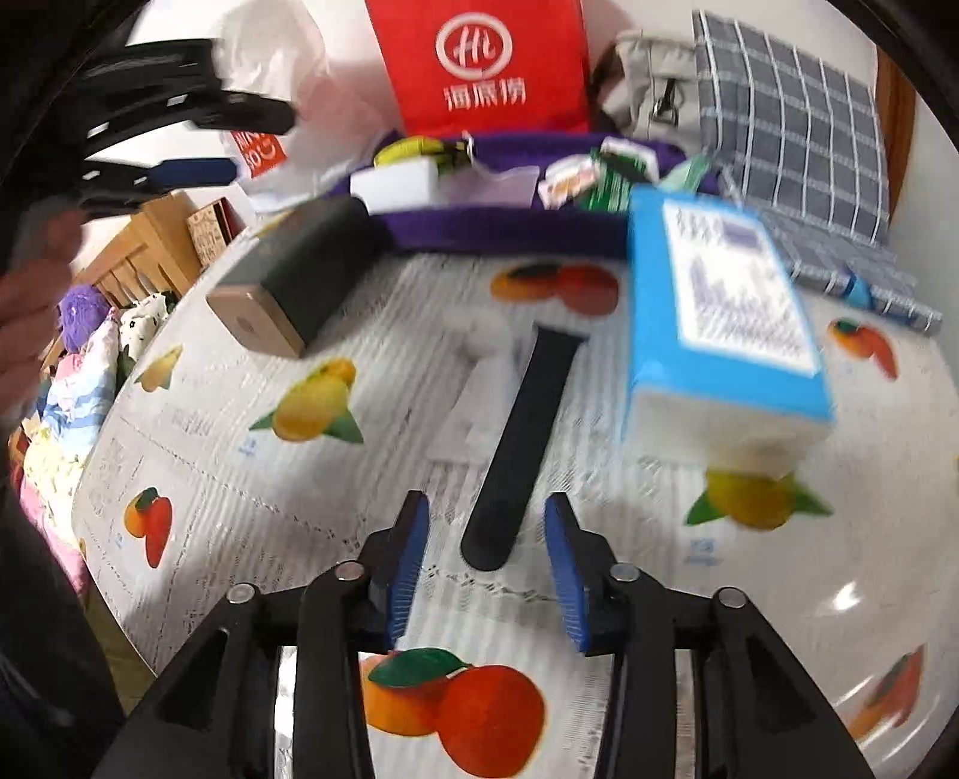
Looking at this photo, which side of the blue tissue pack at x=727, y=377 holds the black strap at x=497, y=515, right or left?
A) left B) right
A
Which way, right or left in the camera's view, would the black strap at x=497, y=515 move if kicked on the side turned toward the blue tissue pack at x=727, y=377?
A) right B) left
B
